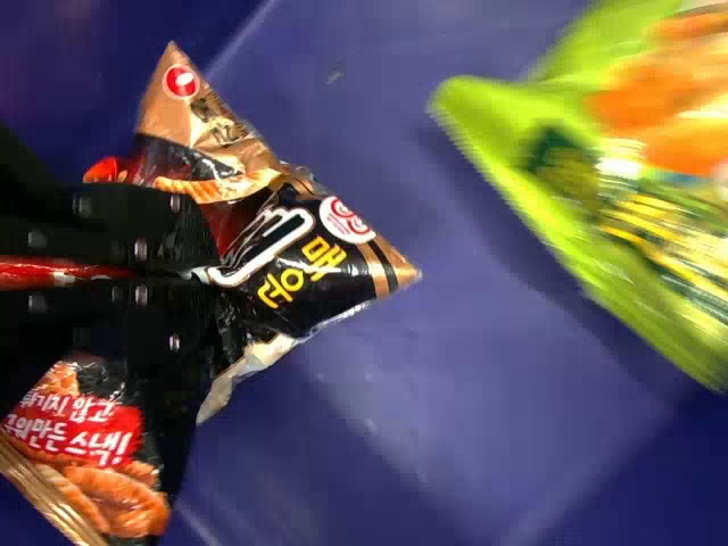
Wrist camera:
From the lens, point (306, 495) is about 0.249 m away.
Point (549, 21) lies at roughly 0.234 m from the camera.
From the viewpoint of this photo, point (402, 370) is 0.246 m away.
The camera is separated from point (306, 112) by 0.250 m.
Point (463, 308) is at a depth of 0.243 m.
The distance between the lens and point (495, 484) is 0.240 m.
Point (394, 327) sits 0.246 m from the camera.
